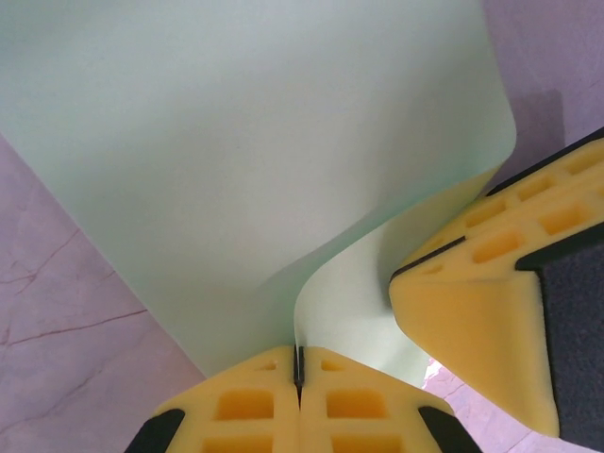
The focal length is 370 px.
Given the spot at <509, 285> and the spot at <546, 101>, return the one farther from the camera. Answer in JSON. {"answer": "spot at <546, 101>"}
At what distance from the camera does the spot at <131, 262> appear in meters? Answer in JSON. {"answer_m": 0.078}
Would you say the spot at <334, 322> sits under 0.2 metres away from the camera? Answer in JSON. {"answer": true}
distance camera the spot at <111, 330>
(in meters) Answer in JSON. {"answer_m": 0.079}
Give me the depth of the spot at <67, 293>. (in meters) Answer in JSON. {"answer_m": 0.075}
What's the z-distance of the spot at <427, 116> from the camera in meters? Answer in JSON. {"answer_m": 0.095}
